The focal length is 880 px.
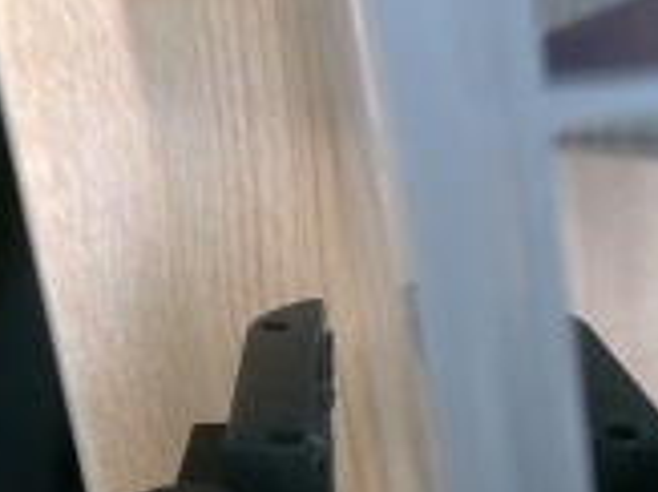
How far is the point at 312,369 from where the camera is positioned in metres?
0.086

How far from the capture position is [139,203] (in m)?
0.132

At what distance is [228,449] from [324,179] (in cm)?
6.6

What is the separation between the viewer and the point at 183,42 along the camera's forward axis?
129mm

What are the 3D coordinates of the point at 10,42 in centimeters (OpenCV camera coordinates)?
(-4.6, -2.9, 12.8)

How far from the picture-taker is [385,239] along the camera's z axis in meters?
0.135

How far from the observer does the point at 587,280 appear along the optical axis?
0.137 m

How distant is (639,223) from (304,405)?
78mm

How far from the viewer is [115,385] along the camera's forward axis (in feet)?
0.442

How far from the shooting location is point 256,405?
0.080 meters

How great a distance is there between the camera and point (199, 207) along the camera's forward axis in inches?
5.21

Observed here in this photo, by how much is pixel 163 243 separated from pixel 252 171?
0.057ft

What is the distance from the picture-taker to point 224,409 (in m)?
0.136

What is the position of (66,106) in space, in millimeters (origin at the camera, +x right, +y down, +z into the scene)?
(-38, -20, 130)

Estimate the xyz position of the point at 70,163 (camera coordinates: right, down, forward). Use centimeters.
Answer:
(-3.8, -1.2, 13.1)
